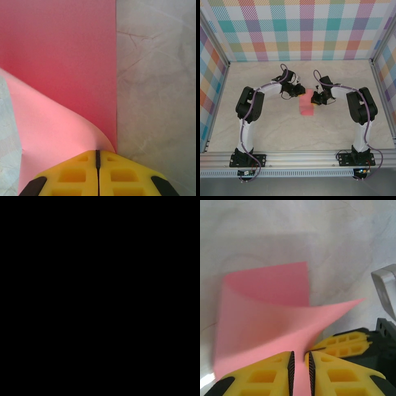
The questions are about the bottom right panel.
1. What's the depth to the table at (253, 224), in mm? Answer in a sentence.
From where the picture was taken, the table at (253, 224) is about 107 mm away.
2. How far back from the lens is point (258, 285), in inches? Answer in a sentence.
Point (258, 285) has a depth from the camera of 4.6 in.
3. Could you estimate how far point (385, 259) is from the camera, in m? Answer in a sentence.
From the viewpoint of this photo, point (385, 259) is 0.291 m away.
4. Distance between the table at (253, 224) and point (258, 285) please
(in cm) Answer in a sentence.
The Euclidean distance from the table at (253, 224) to point (258, 285) measures 4.1 cm.
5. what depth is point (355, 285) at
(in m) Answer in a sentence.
Point (355, 285) has a depth from the camera of 0.222 m.
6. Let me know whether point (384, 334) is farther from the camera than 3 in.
Yes.
